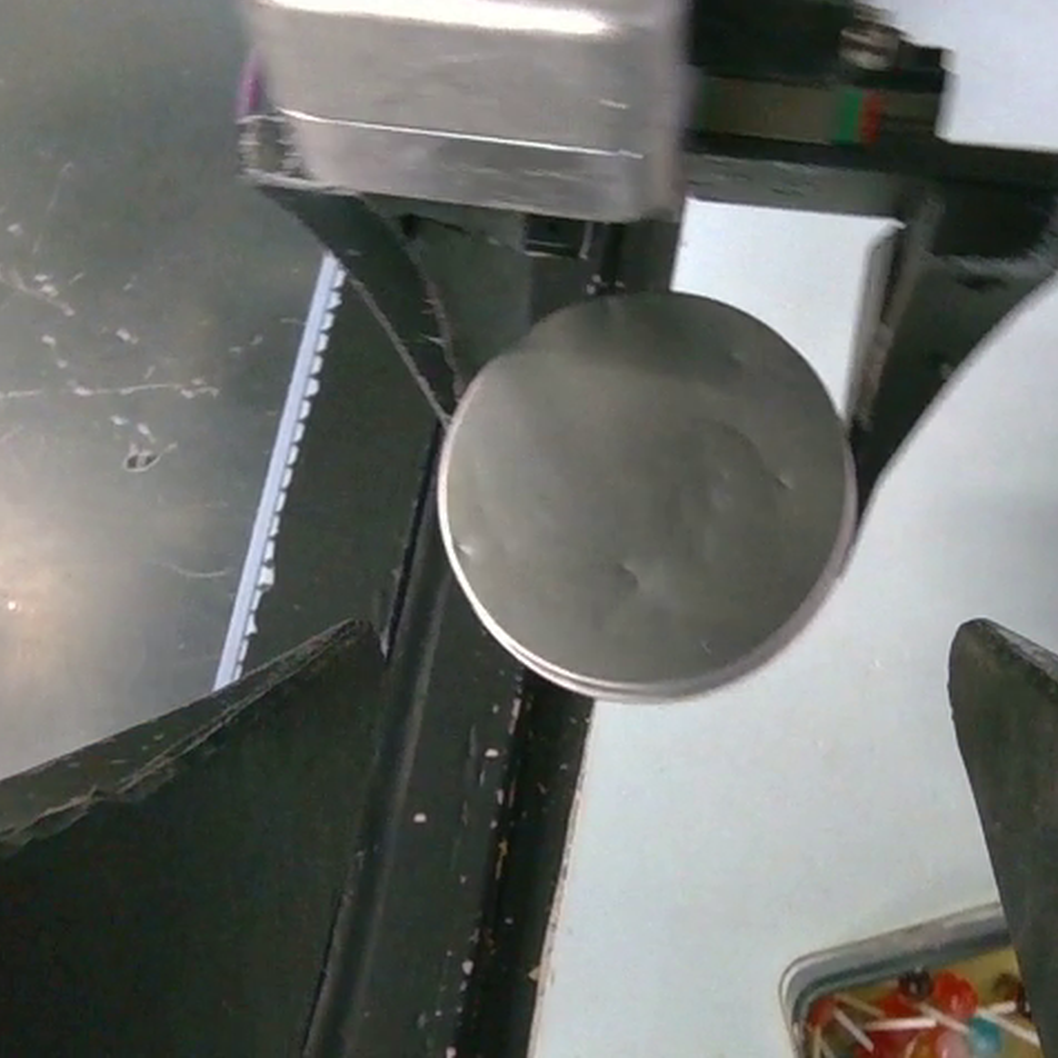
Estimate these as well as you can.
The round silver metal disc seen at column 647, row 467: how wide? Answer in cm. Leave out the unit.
8.0
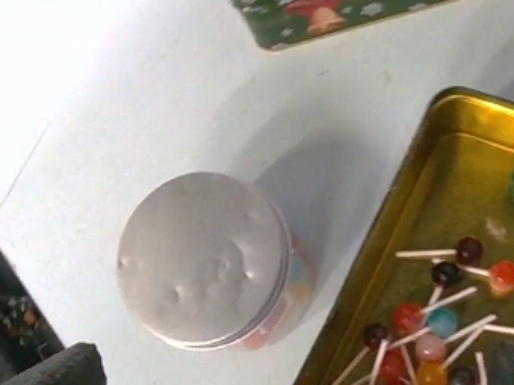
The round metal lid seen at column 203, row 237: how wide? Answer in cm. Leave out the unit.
8.0
